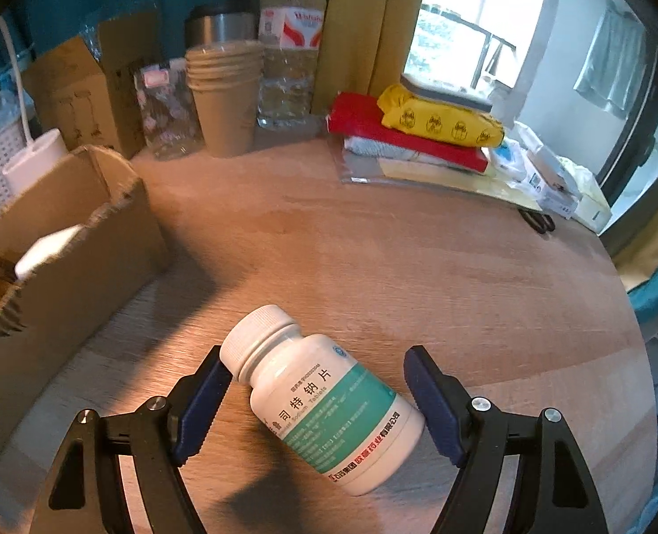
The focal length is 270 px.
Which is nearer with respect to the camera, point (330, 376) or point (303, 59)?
point (330, 376)

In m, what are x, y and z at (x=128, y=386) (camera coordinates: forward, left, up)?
(0.111, 0.111, -0.066)

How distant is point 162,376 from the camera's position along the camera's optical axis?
120 mm

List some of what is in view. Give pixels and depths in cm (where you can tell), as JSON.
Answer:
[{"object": "white pill bottle", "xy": [327, 401], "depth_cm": 7.7}, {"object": "box", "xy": [55, 259]}, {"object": "wooden table", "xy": [411, 273], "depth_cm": 18.4}]

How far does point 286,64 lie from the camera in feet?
0.755

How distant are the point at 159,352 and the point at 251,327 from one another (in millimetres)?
80

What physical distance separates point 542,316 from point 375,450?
7.62 inches

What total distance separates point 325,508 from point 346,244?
166 mm

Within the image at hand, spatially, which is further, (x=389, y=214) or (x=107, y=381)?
(x=389, y=214)

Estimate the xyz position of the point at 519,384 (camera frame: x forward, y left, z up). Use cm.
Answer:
(13.8, -12.9, -7.7)

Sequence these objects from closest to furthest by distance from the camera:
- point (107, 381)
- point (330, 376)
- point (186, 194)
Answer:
1. point (330, 376)
2. point (107, 381)
3. point (186, 194)

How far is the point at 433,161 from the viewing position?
27.0 cm

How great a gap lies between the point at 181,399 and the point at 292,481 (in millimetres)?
72

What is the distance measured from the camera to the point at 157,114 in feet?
0.644

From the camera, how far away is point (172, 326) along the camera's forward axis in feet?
0.455

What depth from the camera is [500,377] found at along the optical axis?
0.461 feet

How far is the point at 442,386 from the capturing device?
0.272ft

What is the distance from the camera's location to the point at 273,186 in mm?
226
